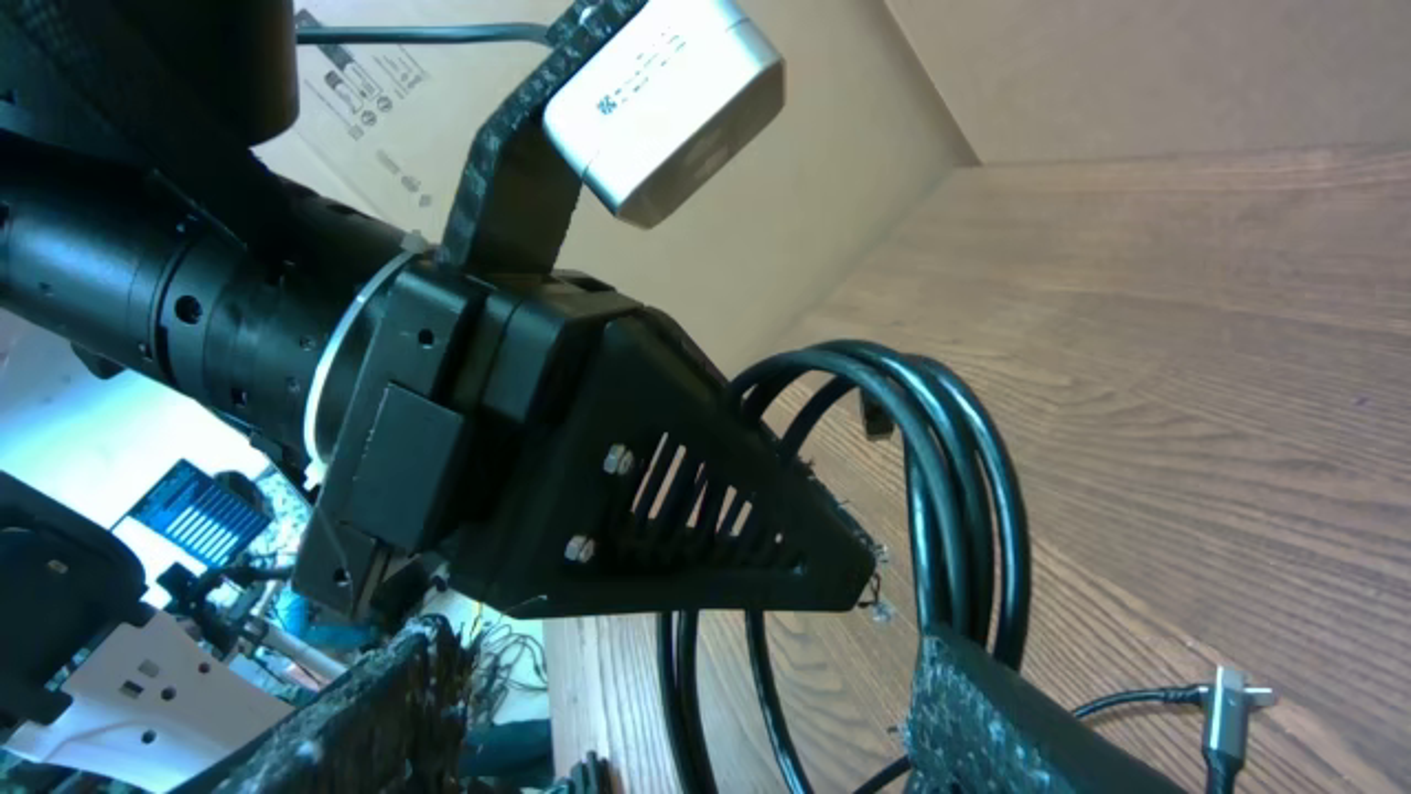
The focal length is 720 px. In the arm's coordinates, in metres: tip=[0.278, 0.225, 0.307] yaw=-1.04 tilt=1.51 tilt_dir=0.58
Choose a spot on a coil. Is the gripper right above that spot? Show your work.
Coil: at (957, 508)
Going straight down, the gripper lands: below the image
Gap right in the image ~ 0.035 m
Gap up in the image ~ 0.027 m
Image right, in the arm's axes = (cos(yaw), sin(yaw)) = (cos(-1.04), sin(-1.04)) = (0.506, -0.862)
Image up, in the arm's axes = (-sin(yaw), cos(yaw)) = (0.862, 0.506)
Move = gap right * image right + gap up * image up = 0.035 * (0.506, -0.862) + 0.027 * (0.862, 0.506) = (0.041, -0.017) m
Target = tip + move = (0.278, 0.225) + (0.041, -0.017) = (0.319, 0.208) m
Length of the move = sqrt(0.041**2 + (-0.017)**2) = 0.044 m
Lined up (within 0.02 m)? 0.044 >= 0.02, so no
